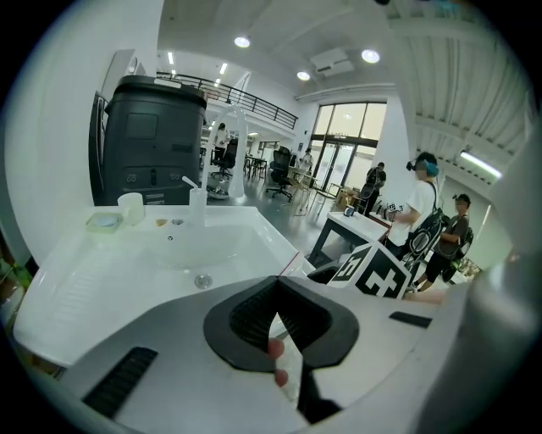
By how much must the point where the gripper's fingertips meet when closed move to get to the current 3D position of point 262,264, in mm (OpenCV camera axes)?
(-44, 110, 306)

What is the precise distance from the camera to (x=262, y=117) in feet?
15.415

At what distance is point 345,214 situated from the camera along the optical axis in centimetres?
100.9

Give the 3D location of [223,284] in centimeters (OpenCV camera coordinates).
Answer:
(-17.1, 23.6, 39.4)

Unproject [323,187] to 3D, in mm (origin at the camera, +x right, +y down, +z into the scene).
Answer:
(2145, -1205, 5169)

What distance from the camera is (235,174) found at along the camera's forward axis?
20.7 cm

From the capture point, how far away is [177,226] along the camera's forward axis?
0.350m

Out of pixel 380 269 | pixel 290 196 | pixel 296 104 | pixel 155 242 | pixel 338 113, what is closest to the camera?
pixel 380 269

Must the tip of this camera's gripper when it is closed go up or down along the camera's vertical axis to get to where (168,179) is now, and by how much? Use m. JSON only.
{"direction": "up", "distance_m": 0.245}

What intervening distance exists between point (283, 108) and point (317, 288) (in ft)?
22.600

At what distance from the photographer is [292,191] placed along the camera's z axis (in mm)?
3042

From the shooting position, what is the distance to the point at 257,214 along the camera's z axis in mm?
538

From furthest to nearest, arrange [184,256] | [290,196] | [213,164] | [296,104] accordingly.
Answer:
[296,104]
[213,164]
[290,196]
[184,256]

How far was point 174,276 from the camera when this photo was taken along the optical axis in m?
0.326

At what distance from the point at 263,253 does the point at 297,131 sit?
6.825m

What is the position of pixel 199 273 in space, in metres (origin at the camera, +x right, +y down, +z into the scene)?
(-0.257, 0.199, 0.385)

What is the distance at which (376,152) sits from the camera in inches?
120.21

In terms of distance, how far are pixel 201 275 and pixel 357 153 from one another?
5.421 m

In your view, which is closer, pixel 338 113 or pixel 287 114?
pixel 338 113

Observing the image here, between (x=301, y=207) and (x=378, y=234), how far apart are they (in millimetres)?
1859

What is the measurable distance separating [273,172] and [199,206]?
2.402 m

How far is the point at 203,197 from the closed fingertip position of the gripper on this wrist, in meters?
0.363

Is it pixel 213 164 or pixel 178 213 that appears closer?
pixel 178 213

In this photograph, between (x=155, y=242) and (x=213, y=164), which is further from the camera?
(x=213, y=164)

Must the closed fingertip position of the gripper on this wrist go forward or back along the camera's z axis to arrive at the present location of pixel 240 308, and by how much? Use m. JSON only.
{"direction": "back", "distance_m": 0.049}

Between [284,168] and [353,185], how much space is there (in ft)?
10.074

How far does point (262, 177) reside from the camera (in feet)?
14.331
